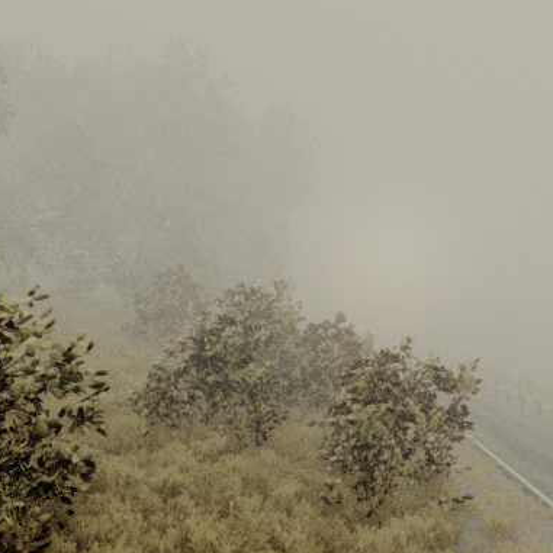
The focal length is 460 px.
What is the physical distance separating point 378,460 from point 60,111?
30.7m

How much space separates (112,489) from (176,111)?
28388 mm

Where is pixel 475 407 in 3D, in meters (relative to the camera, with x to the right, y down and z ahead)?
(9.79, 6.48, 21.17)

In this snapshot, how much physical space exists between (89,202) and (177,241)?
529 centimetres

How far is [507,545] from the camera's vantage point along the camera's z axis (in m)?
5.62

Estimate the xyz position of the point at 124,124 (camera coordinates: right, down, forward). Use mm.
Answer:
(-9331, -9258, 32282)

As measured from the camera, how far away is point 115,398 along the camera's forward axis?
10230 mm

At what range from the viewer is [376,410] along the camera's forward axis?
6.92 metres

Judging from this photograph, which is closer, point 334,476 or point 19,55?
point 334,476

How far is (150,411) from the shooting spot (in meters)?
9.10

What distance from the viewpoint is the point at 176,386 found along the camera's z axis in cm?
939

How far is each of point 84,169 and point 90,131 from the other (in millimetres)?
2277

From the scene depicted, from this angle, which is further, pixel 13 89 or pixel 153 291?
pixel 13 89

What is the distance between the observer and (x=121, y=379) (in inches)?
499

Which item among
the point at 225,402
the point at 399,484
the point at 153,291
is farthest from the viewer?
the point at 153,291

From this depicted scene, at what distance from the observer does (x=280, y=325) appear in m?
13.1

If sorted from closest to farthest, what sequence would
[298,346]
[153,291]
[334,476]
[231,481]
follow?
[231,481] < [334,476] < [298,346] < [153,291]

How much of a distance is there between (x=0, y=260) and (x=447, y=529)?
1097 inches

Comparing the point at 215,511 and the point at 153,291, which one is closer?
the point at 215,511

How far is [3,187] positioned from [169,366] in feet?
98.4

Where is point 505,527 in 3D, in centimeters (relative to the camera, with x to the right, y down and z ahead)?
(397, 437, 714)

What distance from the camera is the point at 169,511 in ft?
20.8
